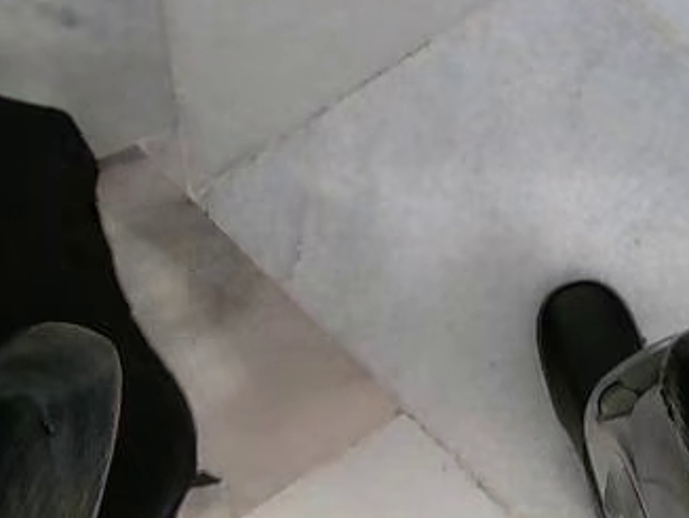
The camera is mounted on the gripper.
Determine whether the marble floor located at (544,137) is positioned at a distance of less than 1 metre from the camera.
yes
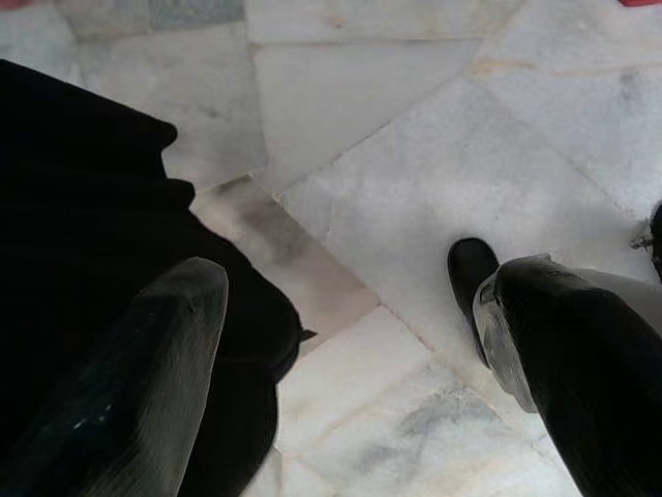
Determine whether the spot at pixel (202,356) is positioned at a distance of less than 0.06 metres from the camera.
no
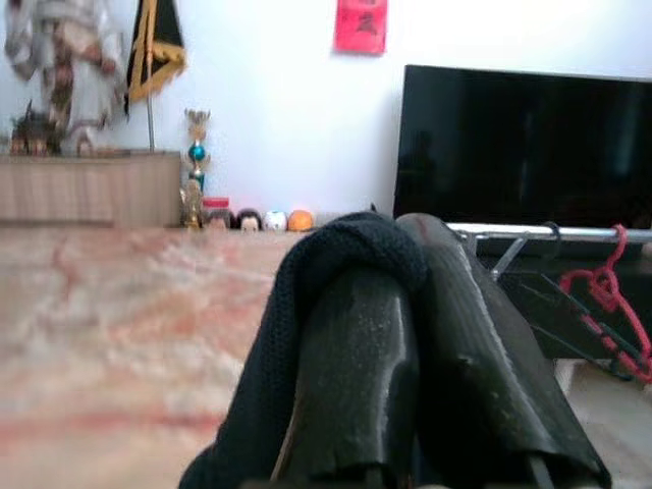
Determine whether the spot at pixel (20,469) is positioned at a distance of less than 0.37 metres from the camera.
yes
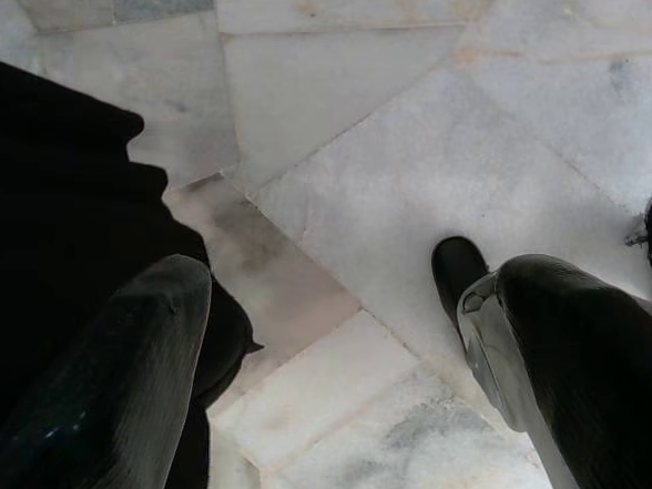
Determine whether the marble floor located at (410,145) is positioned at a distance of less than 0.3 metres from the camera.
no
